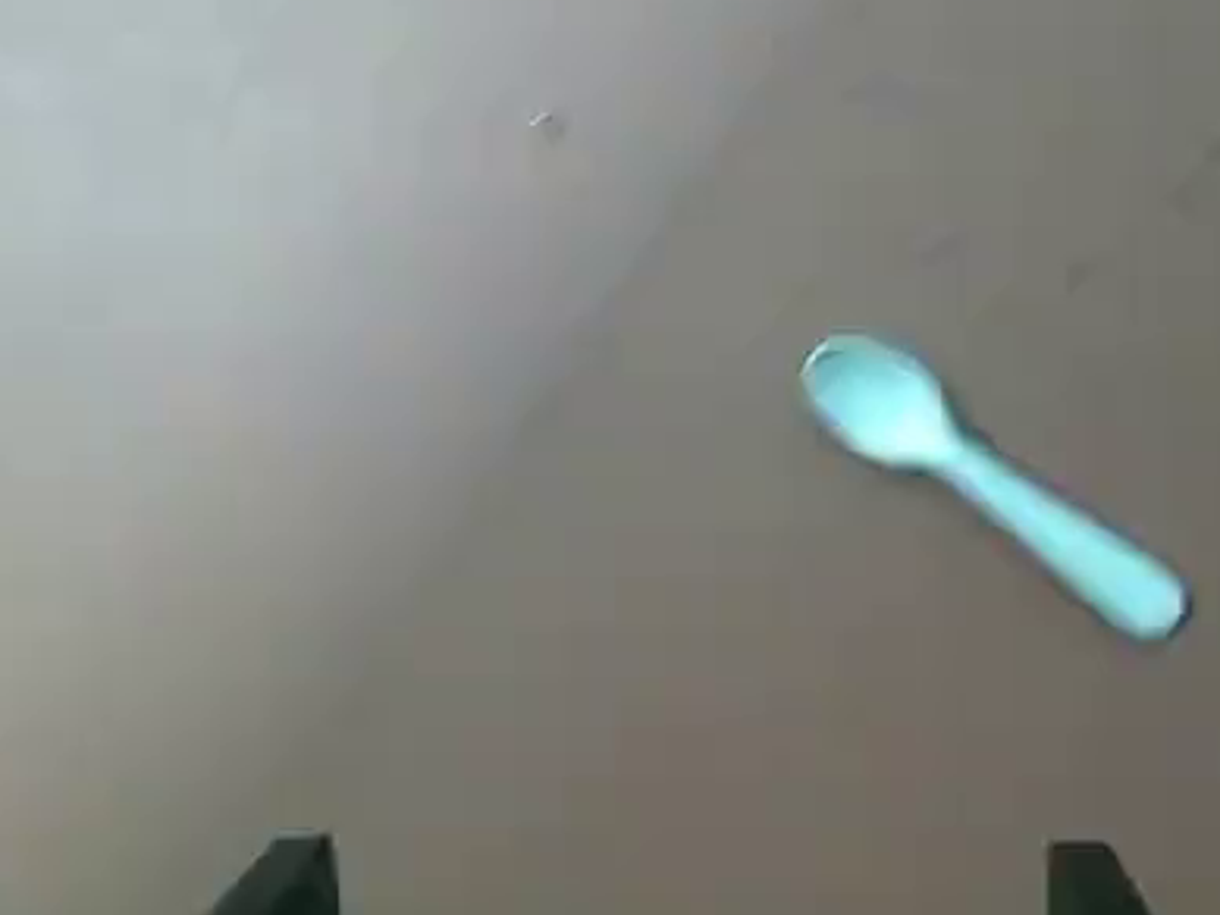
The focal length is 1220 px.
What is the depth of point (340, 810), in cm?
46.7
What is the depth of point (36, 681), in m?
0.467
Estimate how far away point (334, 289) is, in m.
0.428
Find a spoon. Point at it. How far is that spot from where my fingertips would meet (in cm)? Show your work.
Where the fingertips would meet: pixel (702, 856), depth ≈ 15.6 cm
Spoon: pixel (989, 487), depth ≈ 42.1 cm
Ahead = object depth - fingertip depth = 42.1 - 15.6 = 26.5 cm
Right of the fingertips ≈ 8.5 cm
Down from the fingertips ≈ -3.5 cm
Total distance = sqrt(ahead^2 + right^2 + down^2) = sqrt(26.5^2 + 8.5^2 + (-3.5)^2) = 28.0 cm
